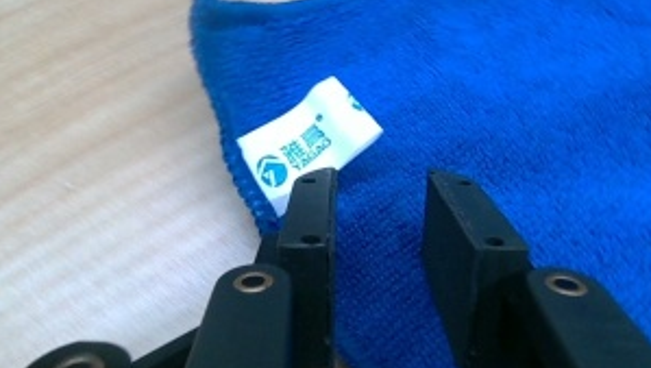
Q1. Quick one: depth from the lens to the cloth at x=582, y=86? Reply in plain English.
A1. Estimated at 12.5 cm.

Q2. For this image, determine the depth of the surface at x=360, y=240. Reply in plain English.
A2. Roughly 10.0 cm from the viewpoint.

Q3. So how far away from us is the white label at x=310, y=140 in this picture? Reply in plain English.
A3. That's 10.6 cm.

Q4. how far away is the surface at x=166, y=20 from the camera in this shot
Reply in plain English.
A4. 15.3 cm or so.

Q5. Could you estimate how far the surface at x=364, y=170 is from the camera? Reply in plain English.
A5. Roughly 10.9 cm.

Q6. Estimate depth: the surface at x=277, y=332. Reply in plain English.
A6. Roughly 5.7 cm.

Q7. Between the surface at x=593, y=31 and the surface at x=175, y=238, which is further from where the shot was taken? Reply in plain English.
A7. That's the surface at x=593, y=31.

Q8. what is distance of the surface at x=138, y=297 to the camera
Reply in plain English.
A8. That's 11.0 cm.

